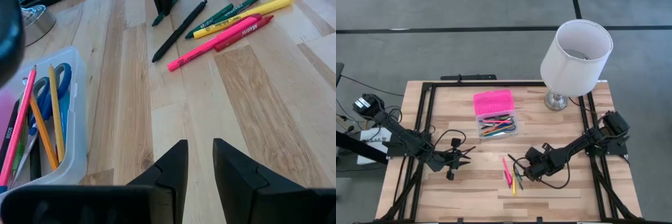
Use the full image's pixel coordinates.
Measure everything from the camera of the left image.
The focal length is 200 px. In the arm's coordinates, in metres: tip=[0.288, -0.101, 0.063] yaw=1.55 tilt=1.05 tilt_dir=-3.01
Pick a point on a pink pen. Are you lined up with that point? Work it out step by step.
Pink pen: at (17, 134)
Going straight down, the gripper lands at: (218, 191)
Offset right in the image ≈ -0.230 m
Offset up in the image ≈ 0.076 m
Image right, in the arm's axes = (cos(yaw), sin(yaw)) = (cos(1.55), sin(1.55)) = (0.021, 1.000)
Image up, in the arm's axes = (-sin(yaw), cos(yaw)) = (-1.000, 0.021)
Move = offset right * image right + offset up * image up = -0.230 * (0.021, 1.000) + 0.076 * (-1.000, 0.021) = (-0.081, -0.228) m
New position = tip + move = (0.288, -0.101) + (-0.081, -0.228) = (0.207, -0.329) m
Length of the move = sqrt((-0.081)^2 + (-0.228)^2) = 0.242 m
Lined up (within 0.02 m)? 0.242 >= 0.02, so no
